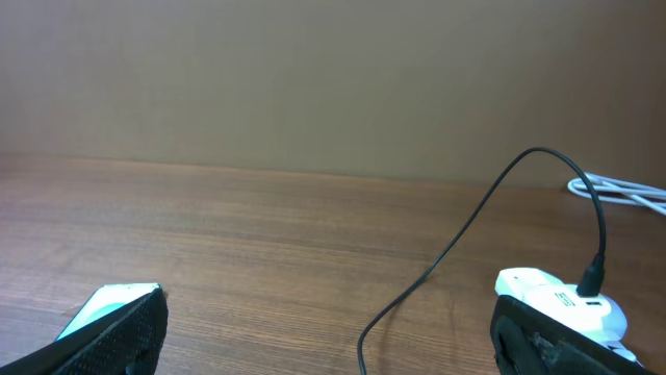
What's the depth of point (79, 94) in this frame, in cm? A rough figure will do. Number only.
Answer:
66
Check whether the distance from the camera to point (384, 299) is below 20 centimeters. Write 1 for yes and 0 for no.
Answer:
0
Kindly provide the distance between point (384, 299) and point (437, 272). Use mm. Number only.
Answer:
78
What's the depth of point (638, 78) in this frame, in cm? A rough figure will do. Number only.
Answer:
49
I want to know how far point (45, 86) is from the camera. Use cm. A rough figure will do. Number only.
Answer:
66
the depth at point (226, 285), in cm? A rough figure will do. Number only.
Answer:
37
